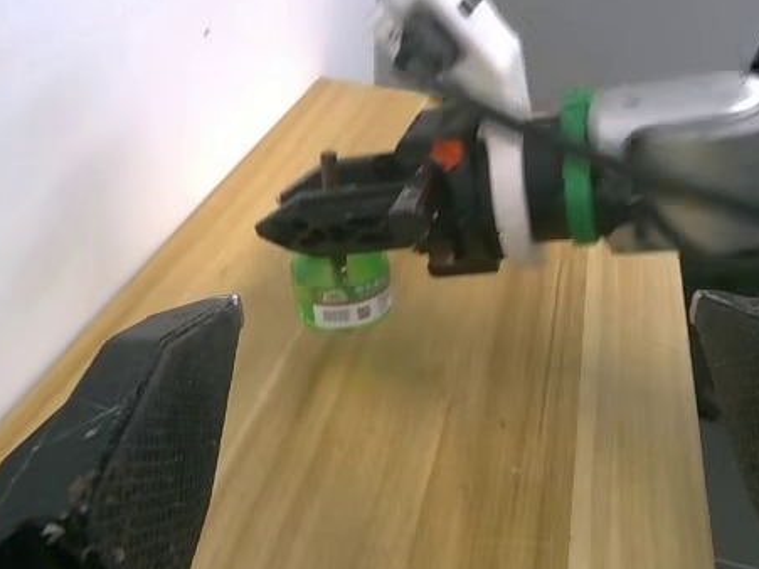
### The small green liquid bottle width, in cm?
4.0

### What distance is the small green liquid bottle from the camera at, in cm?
27.3

